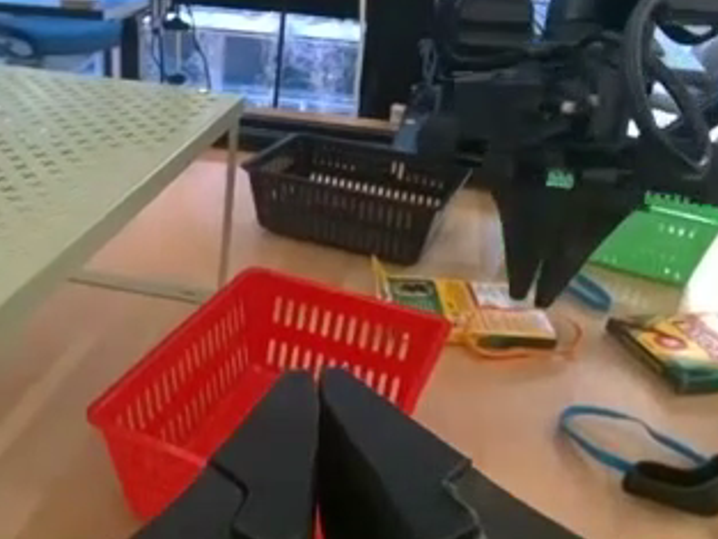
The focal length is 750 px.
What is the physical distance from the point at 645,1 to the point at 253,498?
349mm

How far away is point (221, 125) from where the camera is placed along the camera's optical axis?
38.3cm

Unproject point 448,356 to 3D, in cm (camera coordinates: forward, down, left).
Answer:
(45.5, 5.2, -5.1)

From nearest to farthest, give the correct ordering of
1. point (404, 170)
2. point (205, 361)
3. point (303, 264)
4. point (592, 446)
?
point (205, 361)
point (592, 446)
point (303, 264)
point (404, 170)

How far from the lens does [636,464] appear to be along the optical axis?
0.365 meters

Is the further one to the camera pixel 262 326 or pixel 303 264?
pixel 303 264

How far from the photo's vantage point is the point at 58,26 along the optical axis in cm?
236.1

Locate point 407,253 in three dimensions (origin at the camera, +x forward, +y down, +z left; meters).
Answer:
(0.547, -0.011, -0.032)

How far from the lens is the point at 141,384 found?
0.306 m

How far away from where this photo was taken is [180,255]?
53.1 centimetres

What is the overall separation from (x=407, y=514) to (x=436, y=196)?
22.60 inches

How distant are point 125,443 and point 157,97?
0.204 meters

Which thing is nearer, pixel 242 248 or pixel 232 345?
pixel 232 345

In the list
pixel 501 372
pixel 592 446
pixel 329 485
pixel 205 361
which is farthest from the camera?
pixel 501 372

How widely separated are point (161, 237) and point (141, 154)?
0.249m

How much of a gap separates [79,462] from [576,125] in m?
0.293

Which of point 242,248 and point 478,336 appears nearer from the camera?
point 478,336

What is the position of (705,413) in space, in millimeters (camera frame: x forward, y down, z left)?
(436, 79, -185)

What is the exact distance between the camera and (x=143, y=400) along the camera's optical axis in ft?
1.016

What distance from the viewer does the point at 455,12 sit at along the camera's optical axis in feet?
2.168

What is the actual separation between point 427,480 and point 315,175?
0.608 m

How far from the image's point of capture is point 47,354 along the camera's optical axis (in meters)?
0.402

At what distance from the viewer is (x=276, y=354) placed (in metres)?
0.408
